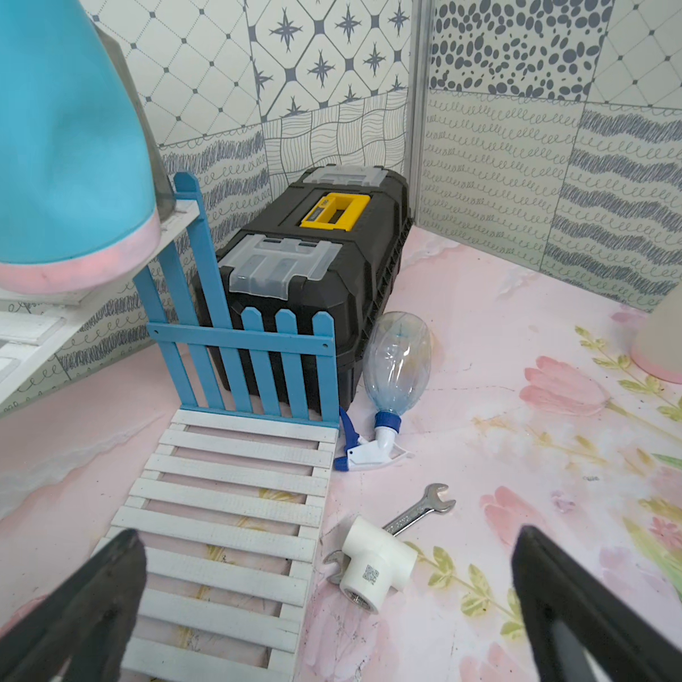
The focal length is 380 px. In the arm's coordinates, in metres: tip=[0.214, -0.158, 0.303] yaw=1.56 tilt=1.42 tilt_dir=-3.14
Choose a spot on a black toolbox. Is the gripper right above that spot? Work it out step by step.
Black toolbox: pixel (330, 266)
Going straight down, the gripper lands: below the image
Gap right in the image ≈ -0.009 m
Gap up in the image ≈ 0.332 m
Image right, in the arm's axes = (cos(yaw), sin(yaw)) = (cos(1.56), sin(1.56)) = (0.011, 1.000)
Image up, in the arm's axes = (-sin(yaw), cos(yaw)) = (-1.000, 0.011)
Move = gap right * image right + gap up * image up = -0.009 * (0.011, 1.000) + 0.332 * (-1.000, 0.011) = (-0.332, -0.005) m
New position = tip + move = (0.214, -0.158) + (-0.332, -0.005) = (-0.118, -0.163) m
Distance to move = sqrt((-0.332)^2 + (-0.005)^2) = 0.332 m
Lined up (within 0.02 m)? 0.332 >= 0.02, so no
